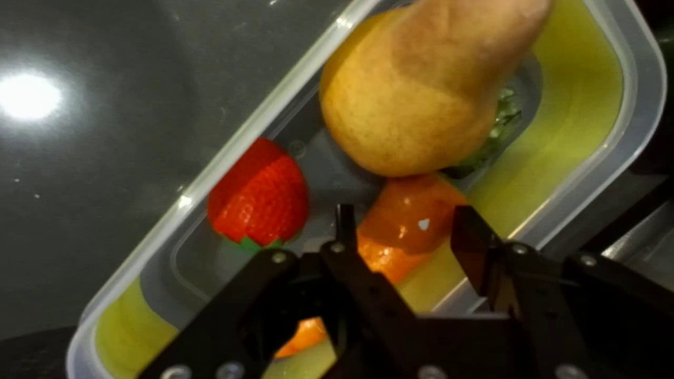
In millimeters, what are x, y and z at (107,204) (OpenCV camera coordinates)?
(-114, 7, 191)

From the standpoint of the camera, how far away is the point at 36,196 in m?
0.185

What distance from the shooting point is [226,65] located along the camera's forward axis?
0.587 ft

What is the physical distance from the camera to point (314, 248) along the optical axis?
8.35 inches

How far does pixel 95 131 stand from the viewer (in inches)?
7.07

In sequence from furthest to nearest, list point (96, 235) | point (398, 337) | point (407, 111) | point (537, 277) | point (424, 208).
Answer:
point (96, 235), point (424, 208), point (407, 111), point (537, 277), point (398, 337)

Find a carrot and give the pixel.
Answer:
(392, 247)

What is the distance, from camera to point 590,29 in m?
0.166

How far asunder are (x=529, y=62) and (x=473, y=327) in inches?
5.99

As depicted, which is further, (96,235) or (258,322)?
(96,235)

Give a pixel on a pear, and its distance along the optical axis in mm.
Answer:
(411, 99), 133 mm

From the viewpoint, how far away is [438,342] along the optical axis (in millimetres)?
78

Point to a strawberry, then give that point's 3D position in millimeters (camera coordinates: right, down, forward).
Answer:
[258, 192], at (-33, 1, 163)

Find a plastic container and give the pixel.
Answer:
[584, 106]

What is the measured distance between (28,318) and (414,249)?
0.669ft

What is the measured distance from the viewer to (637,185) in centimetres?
23.1

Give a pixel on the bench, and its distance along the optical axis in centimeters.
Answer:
(105,220), 19.3 centimeters

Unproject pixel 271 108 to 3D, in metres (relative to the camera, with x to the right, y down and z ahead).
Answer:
(-0.031, -0.039, 0.183)

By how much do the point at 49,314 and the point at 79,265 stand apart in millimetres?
35

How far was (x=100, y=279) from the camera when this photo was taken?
0.203 meters

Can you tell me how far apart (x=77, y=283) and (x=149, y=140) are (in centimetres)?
8.8

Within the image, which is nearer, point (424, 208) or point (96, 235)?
point (424, 208)
